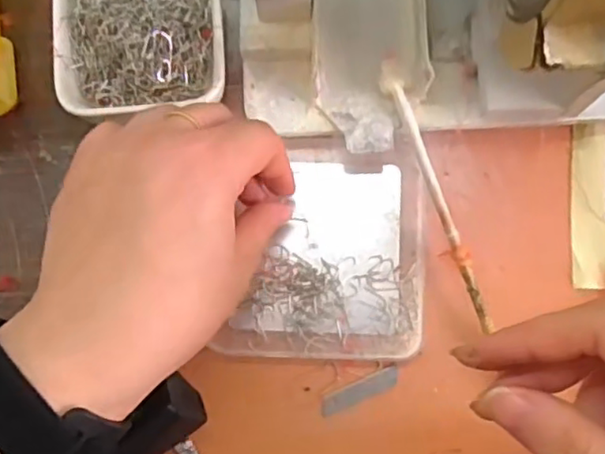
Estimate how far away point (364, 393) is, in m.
0.303
